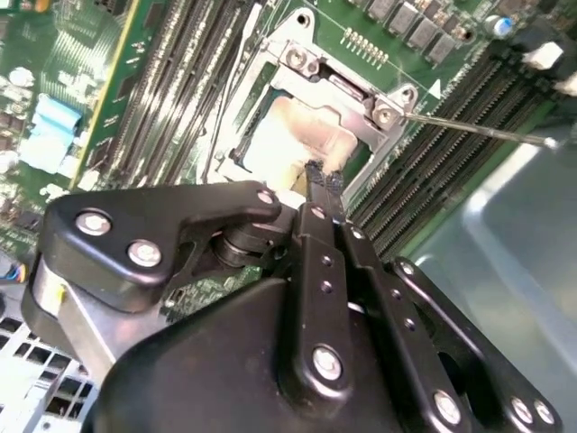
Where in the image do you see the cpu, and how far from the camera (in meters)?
(288, 144), 0.163 meters

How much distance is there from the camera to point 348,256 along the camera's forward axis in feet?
0.365

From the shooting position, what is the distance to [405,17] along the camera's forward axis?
138 mm

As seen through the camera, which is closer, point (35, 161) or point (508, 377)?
point (508, 377)

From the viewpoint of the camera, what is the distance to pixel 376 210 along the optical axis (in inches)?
7.46

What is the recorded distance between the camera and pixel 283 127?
0.159 metres

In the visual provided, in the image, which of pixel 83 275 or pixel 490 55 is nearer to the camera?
pixel 83 275

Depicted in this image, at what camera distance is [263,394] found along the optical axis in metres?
0.060

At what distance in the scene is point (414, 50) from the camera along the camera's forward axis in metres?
0.150

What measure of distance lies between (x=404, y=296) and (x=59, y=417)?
17.7cm

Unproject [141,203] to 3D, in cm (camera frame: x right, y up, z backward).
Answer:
(-3.4, 0.3, -8.2)

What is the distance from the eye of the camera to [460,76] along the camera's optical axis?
0.156 m

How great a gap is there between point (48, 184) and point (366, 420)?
0.618ft

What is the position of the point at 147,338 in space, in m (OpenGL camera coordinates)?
(-0.024, -0.021, -0.061)

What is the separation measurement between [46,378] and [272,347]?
0.229 metres

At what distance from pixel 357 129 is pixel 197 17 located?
0.080m

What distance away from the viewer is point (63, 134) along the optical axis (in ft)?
0.542

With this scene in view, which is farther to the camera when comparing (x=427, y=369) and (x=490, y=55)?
(x=490, y=55)
